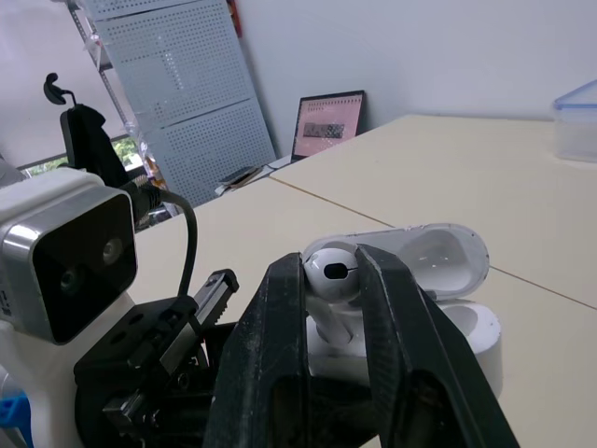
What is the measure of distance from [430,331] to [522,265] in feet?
1.024

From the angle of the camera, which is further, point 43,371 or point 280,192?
point 280,192

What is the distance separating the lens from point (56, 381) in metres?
0.114

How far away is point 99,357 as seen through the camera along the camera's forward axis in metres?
0.118

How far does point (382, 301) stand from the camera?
0.237 feet

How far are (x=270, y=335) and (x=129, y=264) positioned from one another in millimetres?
80

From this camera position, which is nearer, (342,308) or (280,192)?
(342,308)

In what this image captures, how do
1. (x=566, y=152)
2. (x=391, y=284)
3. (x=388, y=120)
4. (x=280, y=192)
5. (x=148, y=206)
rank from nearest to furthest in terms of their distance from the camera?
(x=391, y=284), (x=148, y=206), (x=566, y=152), (x=280, y=192), (x=388, y=120)

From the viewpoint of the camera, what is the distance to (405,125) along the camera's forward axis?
79.5 cm

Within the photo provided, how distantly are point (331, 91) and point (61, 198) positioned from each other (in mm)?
979

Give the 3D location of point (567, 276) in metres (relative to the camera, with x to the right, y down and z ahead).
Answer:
(0.220, 0.042, 0.299)

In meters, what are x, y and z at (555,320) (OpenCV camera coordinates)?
(0.187, 0.070, 0.266)

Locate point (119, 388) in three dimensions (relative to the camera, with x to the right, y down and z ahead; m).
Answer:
(-0.057, 0.051, 0.114)

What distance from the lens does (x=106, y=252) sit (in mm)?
115

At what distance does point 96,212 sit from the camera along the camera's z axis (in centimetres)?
11.0

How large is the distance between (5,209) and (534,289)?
34.1 cm

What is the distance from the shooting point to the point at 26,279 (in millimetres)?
93

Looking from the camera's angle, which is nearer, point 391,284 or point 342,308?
point 391,284

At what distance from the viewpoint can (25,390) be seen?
0.111 metres

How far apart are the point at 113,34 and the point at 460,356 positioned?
1354mm

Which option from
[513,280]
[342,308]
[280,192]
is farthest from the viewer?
[280,192]

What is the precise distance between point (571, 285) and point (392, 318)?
0.990 feet

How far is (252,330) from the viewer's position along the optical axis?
0.068 m
